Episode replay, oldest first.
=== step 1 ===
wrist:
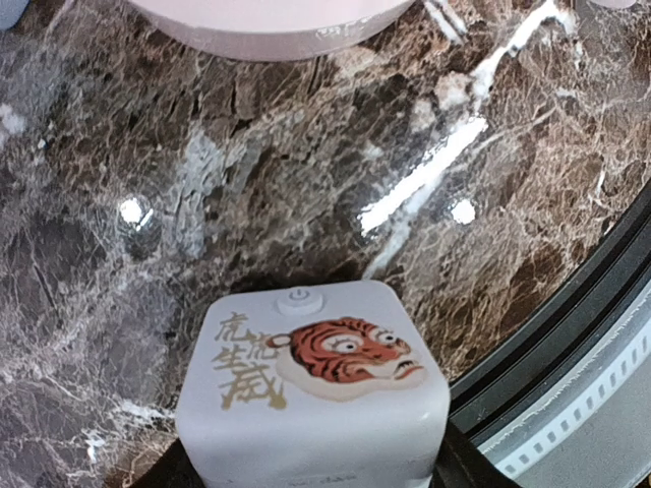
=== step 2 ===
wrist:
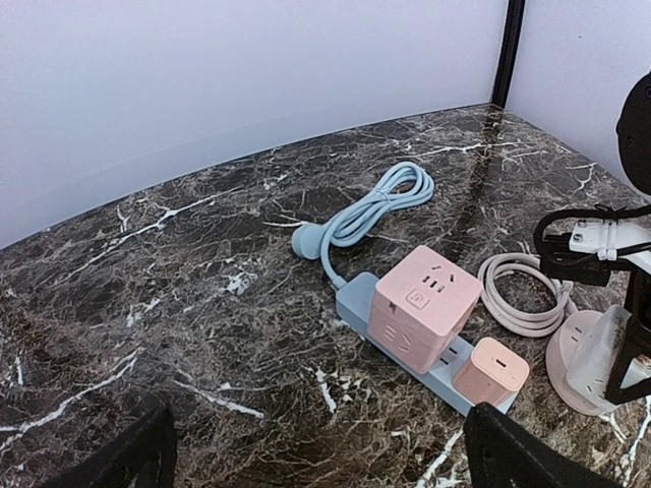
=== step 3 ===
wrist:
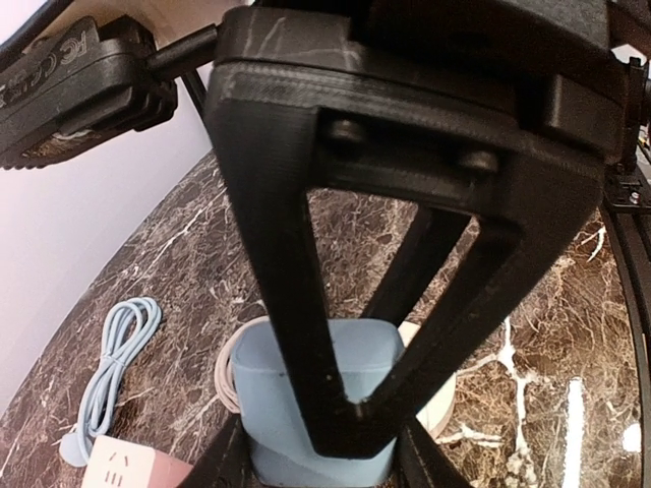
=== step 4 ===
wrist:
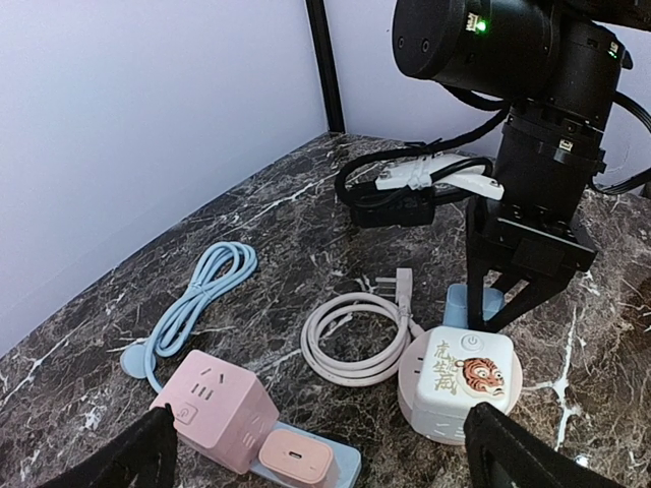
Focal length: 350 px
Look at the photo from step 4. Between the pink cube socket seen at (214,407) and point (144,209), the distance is 45.4 centimeters.
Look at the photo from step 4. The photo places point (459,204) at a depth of 47.0 centimeters.
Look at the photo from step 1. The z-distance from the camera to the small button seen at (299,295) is 9.7 centimeters.
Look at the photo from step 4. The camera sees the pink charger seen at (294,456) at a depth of 17.7 centimeters.
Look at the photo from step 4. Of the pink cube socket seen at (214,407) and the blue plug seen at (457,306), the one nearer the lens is the pink cube socket.
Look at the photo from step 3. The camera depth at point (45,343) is 43.6 centimeters.
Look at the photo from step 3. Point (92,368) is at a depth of 35.5 centimeters.
